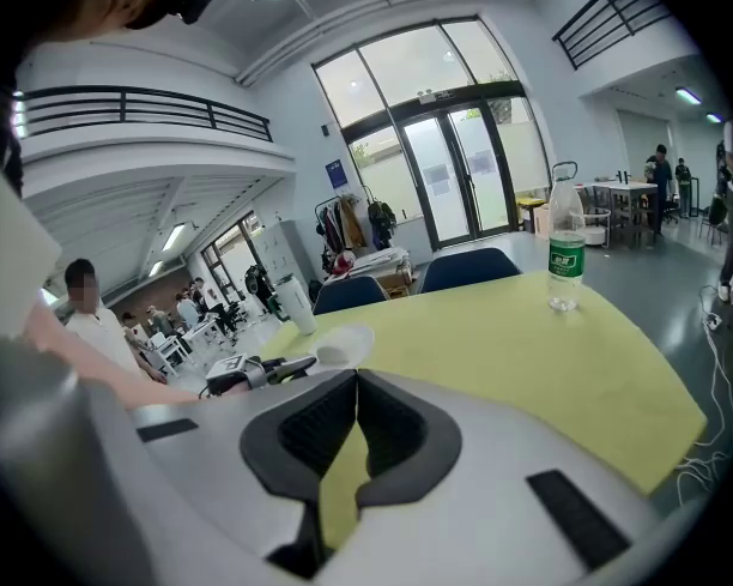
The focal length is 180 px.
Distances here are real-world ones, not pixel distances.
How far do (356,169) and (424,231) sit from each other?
5.350 ft

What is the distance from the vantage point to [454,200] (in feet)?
9.033

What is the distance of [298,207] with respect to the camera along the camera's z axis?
3.189 m

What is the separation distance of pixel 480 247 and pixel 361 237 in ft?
6.457

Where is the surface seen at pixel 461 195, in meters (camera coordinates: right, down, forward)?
(1.646, -1.646, 2.676)

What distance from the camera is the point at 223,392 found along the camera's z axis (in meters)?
0.220

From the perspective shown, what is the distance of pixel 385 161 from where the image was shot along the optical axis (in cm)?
270.9

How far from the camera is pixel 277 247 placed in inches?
127.63

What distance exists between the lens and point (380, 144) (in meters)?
2.588

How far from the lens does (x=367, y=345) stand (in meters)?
0.333

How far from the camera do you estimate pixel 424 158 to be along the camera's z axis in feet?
8.386

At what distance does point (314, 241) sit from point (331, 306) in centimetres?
296.5

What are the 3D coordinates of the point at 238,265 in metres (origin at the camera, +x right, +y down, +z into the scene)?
(-3.570, -0.750, 4.389)

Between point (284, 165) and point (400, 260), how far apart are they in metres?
2.631

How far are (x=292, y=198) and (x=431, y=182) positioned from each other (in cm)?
259.9

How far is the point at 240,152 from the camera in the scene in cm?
173.5

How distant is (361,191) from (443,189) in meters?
1.433

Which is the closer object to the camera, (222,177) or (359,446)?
(359,446)

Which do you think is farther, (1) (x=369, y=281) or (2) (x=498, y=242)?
(2) (x=498, y=242)

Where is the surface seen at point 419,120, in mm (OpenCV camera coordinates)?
(919, -2858, 2242)

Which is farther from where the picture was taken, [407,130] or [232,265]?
[232,265]

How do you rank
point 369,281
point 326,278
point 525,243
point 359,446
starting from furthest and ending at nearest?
point 326,278, point 525,243, point 369,281, point 359,446

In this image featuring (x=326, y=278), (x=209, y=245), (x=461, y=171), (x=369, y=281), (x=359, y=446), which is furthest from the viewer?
(x=209, y=245)
